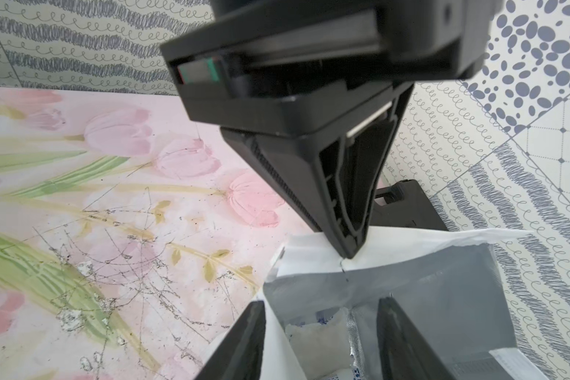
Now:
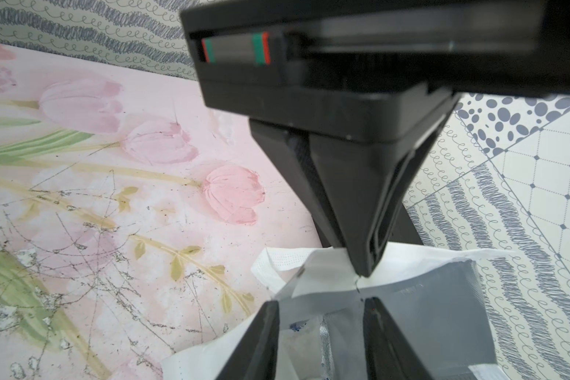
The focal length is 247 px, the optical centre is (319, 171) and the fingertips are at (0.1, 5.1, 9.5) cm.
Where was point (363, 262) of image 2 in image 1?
[339, 244]
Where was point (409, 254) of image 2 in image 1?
[399, 237]
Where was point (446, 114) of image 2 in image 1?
[393, 102]
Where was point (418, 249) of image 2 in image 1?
[407, 232]
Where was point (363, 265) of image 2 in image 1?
[340, 246]
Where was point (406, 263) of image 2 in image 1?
[397, 246]
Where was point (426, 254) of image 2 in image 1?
[418, 236]
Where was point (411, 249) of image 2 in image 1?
[400, 232]
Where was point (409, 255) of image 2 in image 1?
[399, 238]
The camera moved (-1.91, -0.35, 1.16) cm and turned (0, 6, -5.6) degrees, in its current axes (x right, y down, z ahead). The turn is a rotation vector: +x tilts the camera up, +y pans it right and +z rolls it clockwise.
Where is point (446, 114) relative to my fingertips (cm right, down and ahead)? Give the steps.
Match in image 1: (393, 102)
Lens distortion: small
With the camera's turn undone = (393, 102) rotated by (0, -6, 5.6) degrees = (372, 110)
Shift in x = 372 - 446 = -74 px
Pixels from centre = 372 - 319 = 53 px
Depth = (focal length · move right - pixels from centre · move ahead) / shift = (247 · (-1.91) - 53 · 1.16) / (-74) = (-471.77 - 61.48) / (-74) = -533.25 / (-74) = 7.2 cm
Right of the camera ≈ 3.7 cm
Down from the camera ≈ -1.5 cm
Offset = (right, down, depth) - fingertips = (3.7, -1.5, 7.2) - (0.1, 5.1, 9.5) = (3.6, -6.6, -2.3) cm
Would the fingertips close on that exact spot? no
